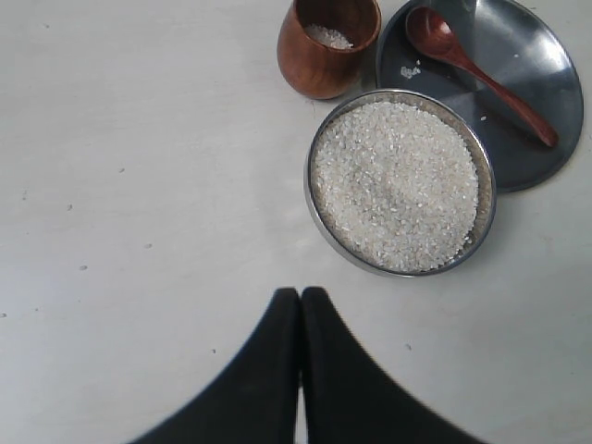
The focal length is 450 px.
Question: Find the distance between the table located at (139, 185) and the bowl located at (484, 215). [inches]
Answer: ~10.0 in

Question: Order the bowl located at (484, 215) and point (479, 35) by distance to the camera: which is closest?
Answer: The bowl located at (484, 215)

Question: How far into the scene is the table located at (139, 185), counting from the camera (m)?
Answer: ~0.347 m

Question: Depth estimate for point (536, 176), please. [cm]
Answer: ~40.6 cm

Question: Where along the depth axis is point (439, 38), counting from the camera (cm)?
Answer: ~41.9 cm

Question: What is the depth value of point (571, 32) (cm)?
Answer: ~47.2 cm

